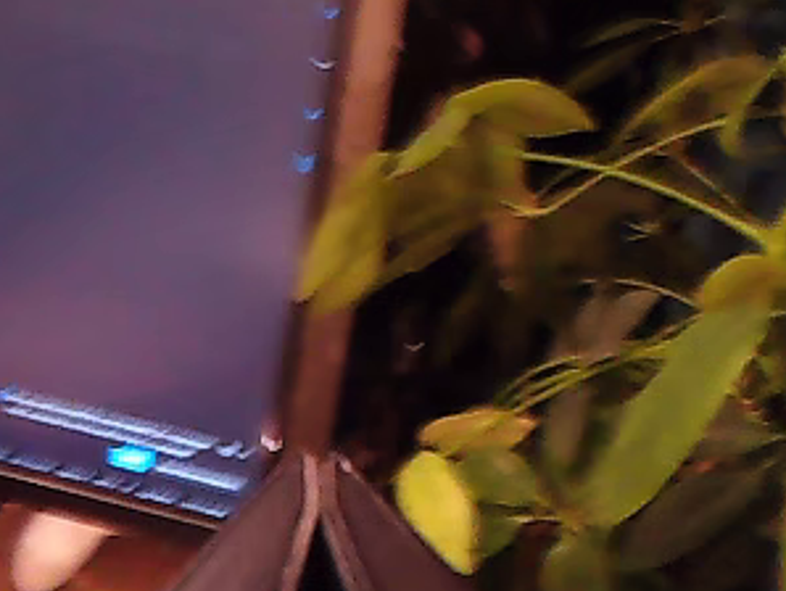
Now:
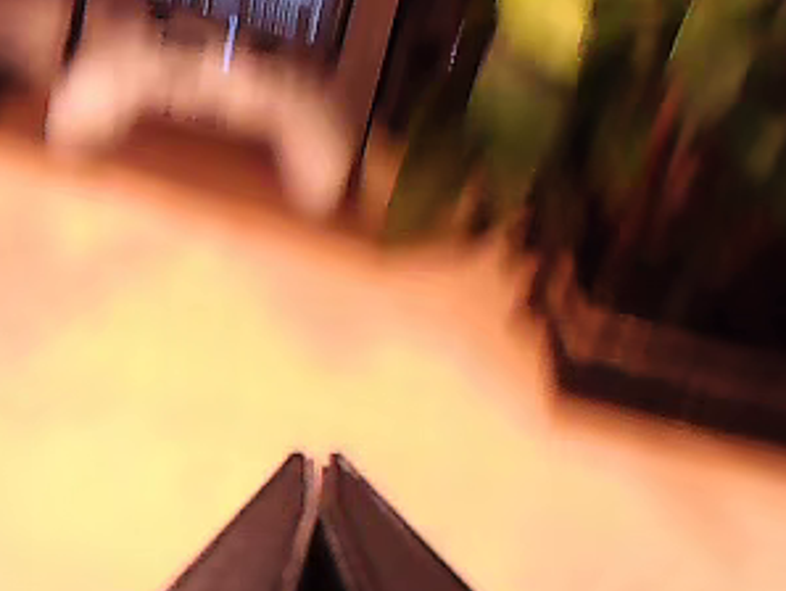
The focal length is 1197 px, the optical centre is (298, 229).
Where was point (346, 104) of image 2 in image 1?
hidden
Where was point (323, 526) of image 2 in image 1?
on the gripper
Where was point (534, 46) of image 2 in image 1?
hidden
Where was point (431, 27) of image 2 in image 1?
hidden
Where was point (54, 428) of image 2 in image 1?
out of view
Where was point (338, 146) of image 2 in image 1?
hidden
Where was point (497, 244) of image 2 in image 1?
out of view
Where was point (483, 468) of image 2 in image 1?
out of view
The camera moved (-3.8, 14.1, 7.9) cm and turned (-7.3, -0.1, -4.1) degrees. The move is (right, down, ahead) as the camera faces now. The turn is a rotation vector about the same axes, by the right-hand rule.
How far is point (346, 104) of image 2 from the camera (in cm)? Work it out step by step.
Same point in image 1: hidden, so can't triangulate
Depth ≈ 59.8 cm
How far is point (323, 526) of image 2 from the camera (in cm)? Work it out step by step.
Same point in image 1: it moves with the camera, so can't triangulate
Depth ≈ 11.1 cm
